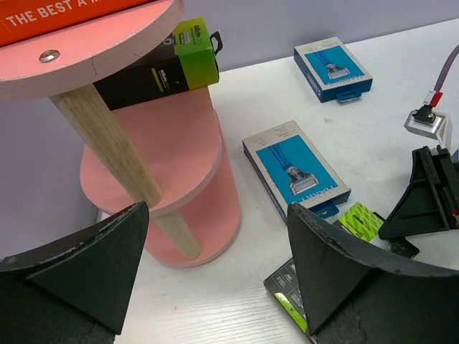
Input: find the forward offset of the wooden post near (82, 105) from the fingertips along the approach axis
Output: 7.2 centimetres forward.
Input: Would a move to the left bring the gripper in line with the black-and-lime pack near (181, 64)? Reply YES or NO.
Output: YES
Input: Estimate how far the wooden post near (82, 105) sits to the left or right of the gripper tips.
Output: Estimate: 9.4 centimetres left.
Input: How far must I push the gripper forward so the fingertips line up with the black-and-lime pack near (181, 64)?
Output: Estimated 26.6 centimetres.
